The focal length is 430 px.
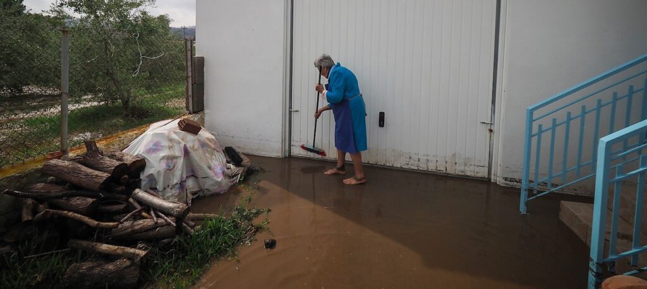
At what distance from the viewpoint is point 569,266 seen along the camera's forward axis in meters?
3.47

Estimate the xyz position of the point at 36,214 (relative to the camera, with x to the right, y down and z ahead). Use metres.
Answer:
(-2.48, 0.60, 3.73)

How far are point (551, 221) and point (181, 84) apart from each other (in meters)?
7.35

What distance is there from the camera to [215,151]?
557cm

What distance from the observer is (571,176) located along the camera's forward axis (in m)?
5.16

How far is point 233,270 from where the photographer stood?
3.49m

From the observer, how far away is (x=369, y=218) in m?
4.49

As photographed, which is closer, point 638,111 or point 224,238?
point 224,238

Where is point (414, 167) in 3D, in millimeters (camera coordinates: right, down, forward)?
(1274, 317, 6039)

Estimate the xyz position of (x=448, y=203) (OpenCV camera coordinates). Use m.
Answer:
(1.41, 0.67, 4.91)

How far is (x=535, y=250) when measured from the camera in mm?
3766

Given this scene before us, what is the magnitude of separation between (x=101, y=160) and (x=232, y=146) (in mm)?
2791

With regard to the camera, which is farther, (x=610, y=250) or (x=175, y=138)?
(x=175, y=138)

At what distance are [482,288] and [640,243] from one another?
1.38 metres

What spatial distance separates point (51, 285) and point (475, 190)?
447 cm

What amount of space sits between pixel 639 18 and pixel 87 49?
331 inches

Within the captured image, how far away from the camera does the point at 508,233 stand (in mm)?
4133

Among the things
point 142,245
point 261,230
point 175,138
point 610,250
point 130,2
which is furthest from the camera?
point 130,2

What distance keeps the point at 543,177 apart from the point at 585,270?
80.9 inches

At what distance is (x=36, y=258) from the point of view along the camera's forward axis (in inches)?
138

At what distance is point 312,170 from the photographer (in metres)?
6.17

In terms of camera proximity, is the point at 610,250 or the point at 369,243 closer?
the point at 610,250

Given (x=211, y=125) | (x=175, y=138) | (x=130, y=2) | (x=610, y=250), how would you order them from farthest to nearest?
(x=130, y=2)
(x=211, y=125)
(x=175, y=138)
(x=610, y=250)
